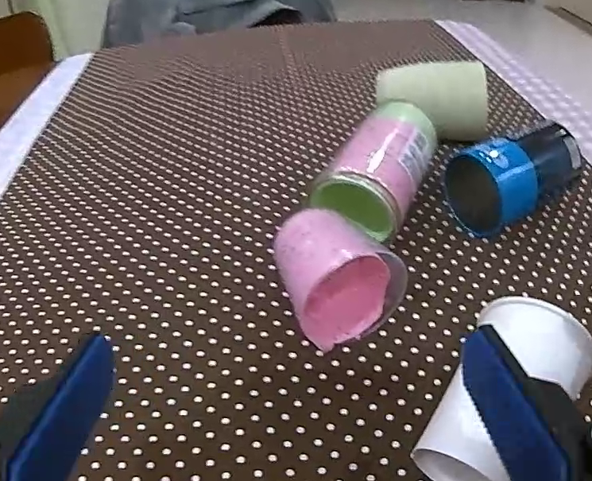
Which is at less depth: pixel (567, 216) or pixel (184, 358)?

pixel (184, 358)

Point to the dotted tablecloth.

(161, 243)

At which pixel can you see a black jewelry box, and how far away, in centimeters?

I don't see a black jewelry box.

